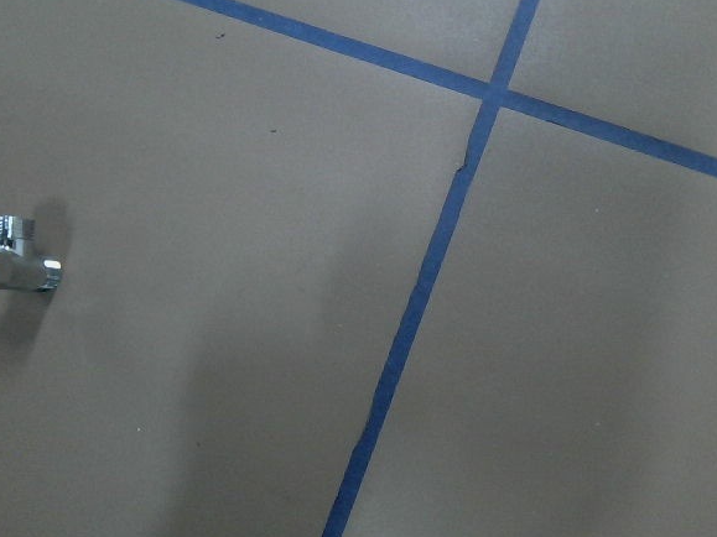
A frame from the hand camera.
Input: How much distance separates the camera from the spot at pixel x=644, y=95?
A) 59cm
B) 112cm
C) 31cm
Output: C) 31cm
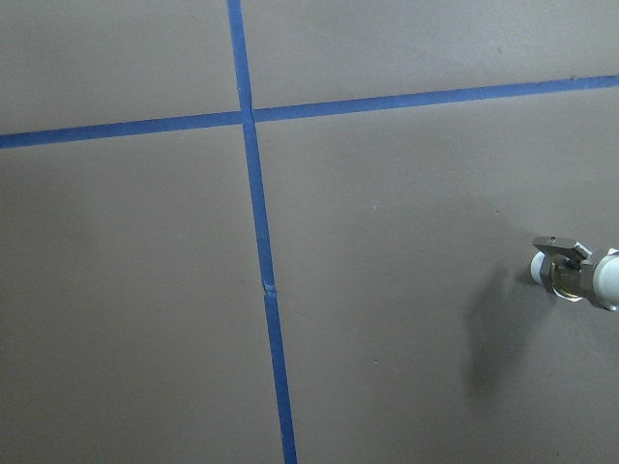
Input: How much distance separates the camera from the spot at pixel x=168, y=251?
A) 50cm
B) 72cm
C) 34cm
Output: C) 34cm
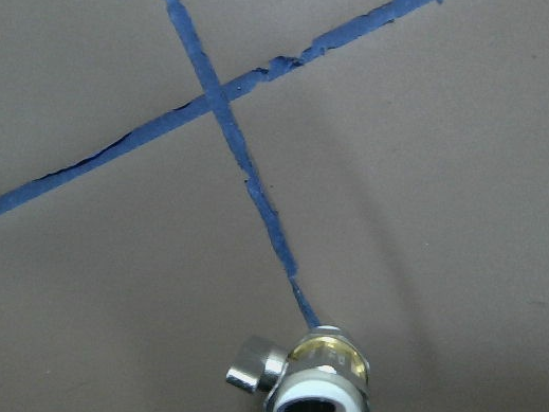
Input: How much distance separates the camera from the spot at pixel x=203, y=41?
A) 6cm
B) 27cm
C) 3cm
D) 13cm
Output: B) 27cm
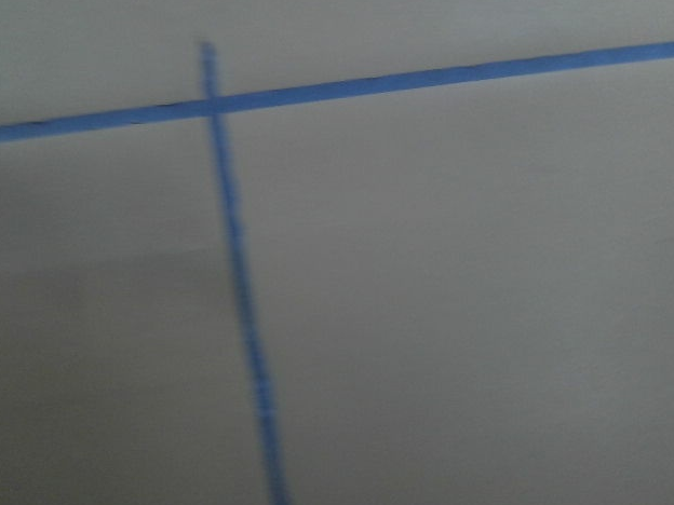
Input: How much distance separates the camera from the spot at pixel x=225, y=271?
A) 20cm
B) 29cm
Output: B) 29cm
